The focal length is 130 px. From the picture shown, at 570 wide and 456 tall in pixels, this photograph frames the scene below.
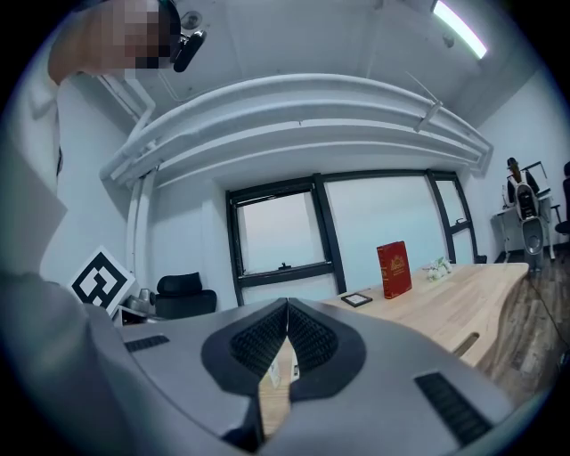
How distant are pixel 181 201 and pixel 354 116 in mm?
1610

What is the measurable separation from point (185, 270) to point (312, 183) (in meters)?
1.334

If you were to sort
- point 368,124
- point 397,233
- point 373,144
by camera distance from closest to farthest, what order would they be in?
1. point 368,124
2. point 373,144
3. point 397,233

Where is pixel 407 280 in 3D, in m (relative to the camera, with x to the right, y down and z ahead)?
(0.631, 0.259, 0.542)

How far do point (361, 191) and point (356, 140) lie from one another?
0.519 metres

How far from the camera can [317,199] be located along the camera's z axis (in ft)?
4.039

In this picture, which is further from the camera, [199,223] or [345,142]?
[345,142]

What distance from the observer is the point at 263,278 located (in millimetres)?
1129

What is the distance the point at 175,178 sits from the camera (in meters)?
1.071

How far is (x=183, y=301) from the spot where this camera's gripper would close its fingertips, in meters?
1.015

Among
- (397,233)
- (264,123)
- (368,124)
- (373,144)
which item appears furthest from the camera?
(397,233)

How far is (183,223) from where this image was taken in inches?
37.64

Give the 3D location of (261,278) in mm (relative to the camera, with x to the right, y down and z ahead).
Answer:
(-222, 416, 1128)

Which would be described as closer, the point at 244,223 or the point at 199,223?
the point at 199,223

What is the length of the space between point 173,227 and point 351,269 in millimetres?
1617

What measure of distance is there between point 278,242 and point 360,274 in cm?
81.8

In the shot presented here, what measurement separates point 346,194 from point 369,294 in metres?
0.968

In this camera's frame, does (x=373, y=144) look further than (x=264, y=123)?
Yes

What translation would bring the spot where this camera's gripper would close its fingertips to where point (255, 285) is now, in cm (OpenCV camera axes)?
(-27.5, 43.4, 102.6)

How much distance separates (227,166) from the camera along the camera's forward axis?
1041mm

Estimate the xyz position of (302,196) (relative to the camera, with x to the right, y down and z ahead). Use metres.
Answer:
(0.153, -0.338, 1.300)

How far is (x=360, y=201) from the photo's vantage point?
4.144 ft

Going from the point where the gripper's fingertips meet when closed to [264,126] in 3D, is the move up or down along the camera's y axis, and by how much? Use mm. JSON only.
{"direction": "up", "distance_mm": 813}

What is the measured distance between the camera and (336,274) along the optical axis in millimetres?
1070

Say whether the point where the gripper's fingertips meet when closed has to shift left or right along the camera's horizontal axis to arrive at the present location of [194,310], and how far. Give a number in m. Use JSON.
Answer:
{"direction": "left", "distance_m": 0.597}

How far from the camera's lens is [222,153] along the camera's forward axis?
1.033m

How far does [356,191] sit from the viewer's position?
1.288m
